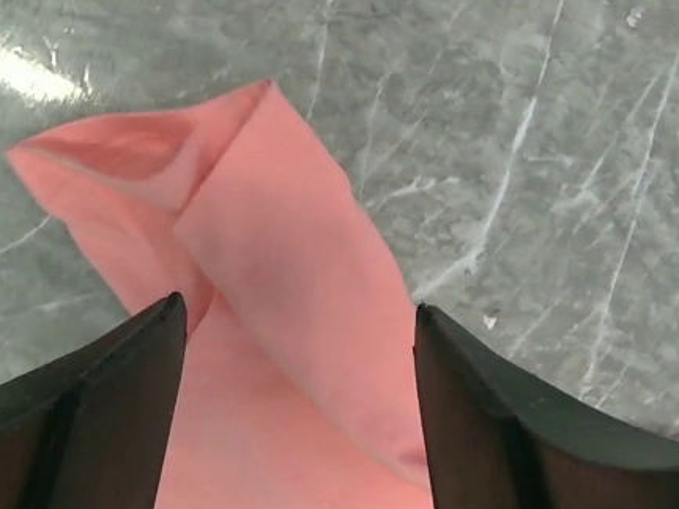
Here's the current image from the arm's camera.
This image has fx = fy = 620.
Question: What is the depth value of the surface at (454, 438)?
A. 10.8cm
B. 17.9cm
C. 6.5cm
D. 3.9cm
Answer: A. 10.8cm

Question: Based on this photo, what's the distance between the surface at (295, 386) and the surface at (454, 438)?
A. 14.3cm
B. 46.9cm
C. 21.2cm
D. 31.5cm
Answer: C. 21.2cm

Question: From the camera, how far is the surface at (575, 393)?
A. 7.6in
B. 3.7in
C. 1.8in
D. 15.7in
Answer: D. 15.7in

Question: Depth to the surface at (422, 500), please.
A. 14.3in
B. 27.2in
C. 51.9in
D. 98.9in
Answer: A. 14.3in

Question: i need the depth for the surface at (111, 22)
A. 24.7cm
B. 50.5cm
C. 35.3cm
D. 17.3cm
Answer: A. 24.7cm

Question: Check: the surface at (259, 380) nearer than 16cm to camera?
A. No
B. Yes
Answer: A. No

